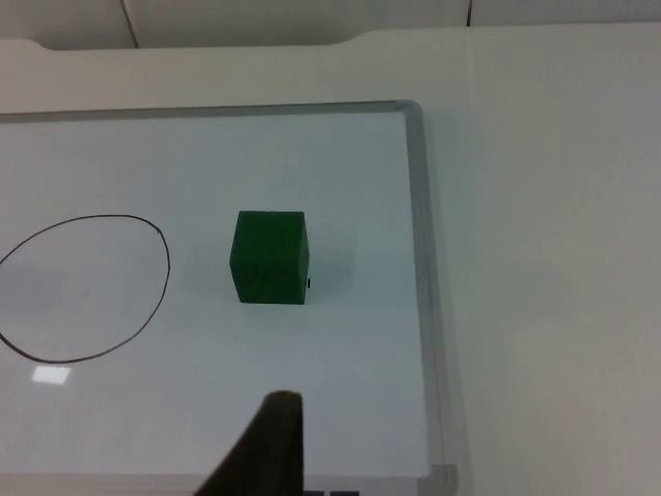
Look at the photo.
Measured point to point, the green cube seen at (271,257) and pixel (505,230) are 8 inches apart.
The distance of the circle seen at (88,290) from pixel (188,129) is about 8 inches.
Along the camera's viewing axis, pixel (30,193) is 22 inches out.
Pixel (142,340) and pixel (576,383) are 12 inches apart.
